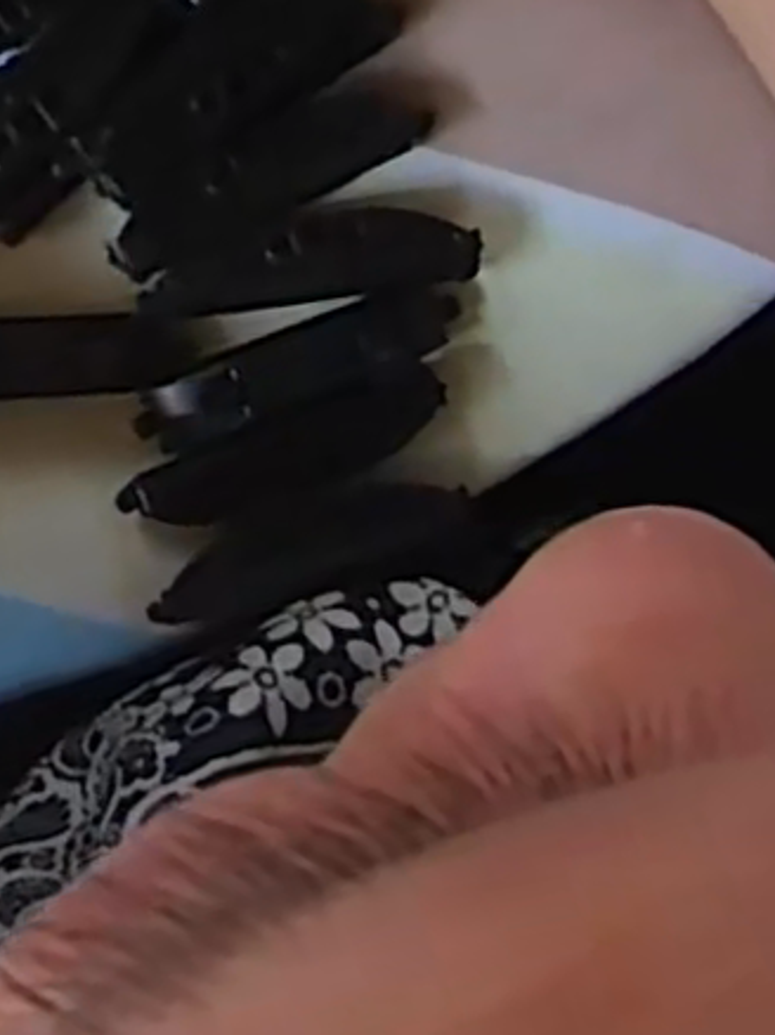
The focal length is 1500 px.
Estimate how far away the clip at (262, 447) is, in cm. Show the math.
Edges: (120, 510), (439, 381)
True size ≈ 8.5 cm
Apparent size = √((439 − 120)² + (510 − 381)²) = 344 px
Distance from the camera = focal length × true size / apparent size = 1500 × 8.5 / 344 = 37.1 cm
